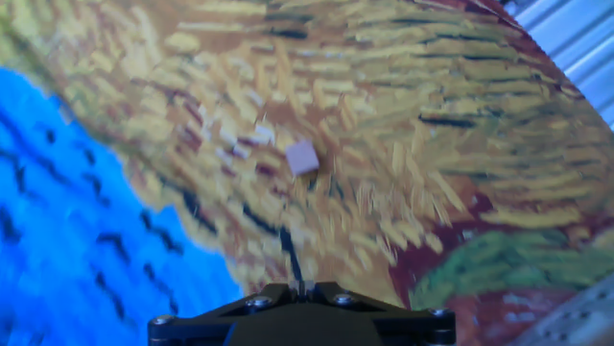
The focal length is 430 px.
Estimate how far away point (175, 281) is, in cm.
49.9
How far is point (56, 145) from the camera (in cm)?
48.8
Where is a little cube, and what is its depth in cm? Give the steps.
Pixel: (301, 157)
Opposite edges: (296, 144), (308, 172)
Span in the image = √((308 - 296)² + (172 - 144)²) = 30 px
True span ≈ 3.2 cm
Distance from the camera = focal length × true span / span in the image = 430 × 3.2 / 30 = 45.9 cm
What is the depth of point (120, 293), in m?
0.502
